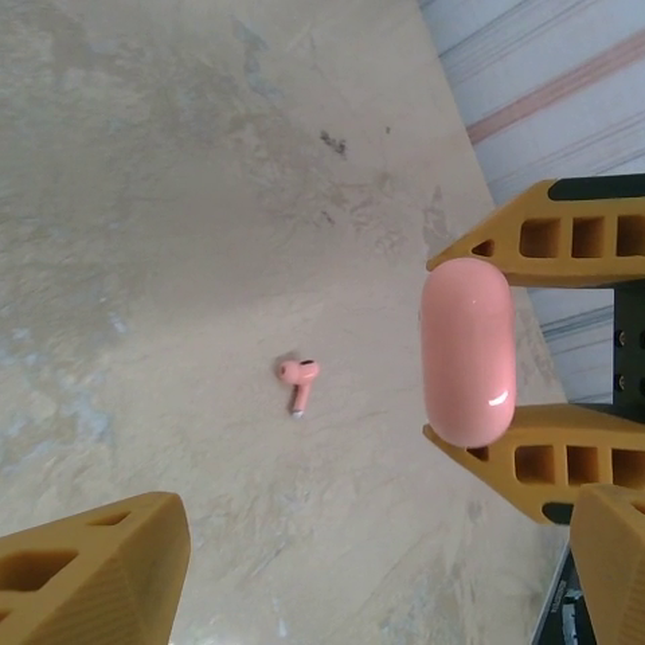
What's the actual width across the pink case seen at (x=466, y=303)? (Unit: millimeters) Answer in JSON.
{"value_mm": 21}
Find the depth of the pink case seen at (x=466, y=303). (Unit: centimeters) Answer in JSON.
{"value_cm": 11.2}
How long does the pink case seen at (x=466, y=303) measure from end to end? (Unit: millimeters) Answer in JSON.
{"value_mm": 42}
